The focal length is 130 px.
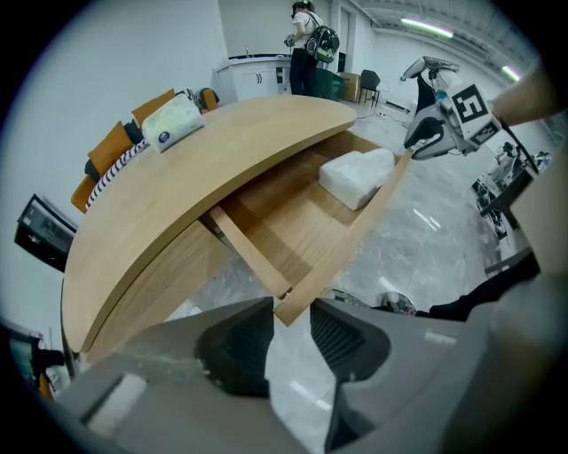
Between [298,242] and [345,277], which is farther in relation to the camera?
[345,277]

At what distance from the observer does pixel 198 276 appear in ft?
0.593

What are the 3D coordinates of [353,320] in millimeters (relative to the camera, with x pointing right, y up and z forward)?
(33, -45, 56)

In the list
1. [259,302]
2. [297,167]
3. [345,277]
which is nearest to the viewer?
[259,302]

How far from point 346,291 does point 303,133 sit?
51.7 centimetres

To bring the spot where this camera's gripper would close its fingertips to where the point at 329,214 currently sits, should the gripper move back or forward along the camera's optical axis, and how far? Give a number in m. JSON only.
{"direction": "forward", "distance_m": 0.069}

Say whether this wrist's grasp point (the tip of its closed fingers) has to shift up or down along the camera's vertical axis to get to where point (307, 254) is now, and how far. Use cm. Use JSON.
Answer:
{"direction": "up", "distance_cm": 2.5}

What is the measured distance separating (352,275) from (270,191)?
0.470 m

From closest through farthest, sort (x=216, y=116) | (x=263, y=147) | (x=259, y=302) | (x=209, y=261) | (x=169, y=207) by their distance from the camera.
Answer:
(x=259, y=302) < (x=169, y=207) < (x=263, y=147) < (x=209, y=261) < (x=216, y=116)

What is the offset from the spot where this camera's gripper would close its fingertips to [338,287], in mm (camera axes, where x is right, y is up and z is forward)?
(187, -164, 363)

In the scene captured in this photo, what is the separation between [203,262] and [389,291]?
2.076 ft

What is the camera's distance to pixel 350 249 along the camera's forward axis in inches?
4.36

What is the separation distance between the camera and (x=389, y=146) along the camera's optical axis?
41.22 inches

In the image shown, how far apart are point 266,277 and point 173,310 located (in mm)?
224

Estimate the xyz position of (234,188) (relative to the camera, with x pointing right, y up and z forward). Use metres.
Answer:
(-0.058, 0.047, 0.138)

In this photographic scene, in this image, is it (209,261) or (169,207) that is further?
(209,261)

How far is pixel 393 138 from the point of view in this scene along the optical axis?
1168 millimetres

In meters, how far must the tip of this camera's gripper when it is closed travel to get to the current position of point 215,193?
0.124

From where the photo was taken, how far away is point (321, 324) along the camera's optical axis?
79 millimetres

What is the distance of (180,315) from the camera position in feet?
1.430

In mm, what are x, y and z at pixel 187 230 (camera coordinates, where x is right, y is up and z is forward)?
(-108, 0, 126)

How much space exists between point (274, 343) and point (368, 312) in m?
0.484

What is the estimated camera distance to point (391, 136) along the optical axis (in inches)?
47.46

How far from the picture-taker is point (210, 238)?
0.160m

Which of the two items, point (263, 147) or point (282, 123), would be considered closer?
point (263, 147)

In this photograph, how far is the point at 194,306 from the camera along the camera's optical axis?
456 mm

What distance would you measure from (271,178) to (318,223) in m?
0.122
